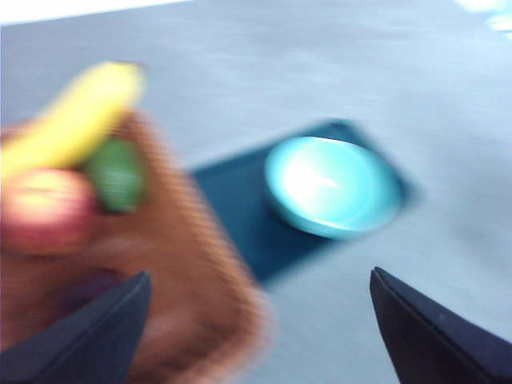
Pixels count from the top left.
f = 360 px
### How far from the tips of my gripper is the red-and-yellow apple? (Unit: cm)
23.2

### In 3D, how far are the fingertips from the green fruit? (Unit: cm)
25.3

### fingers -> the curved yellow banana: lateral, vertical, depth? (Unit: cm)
17.7 to the left, 0.5 up, 21.5 forward

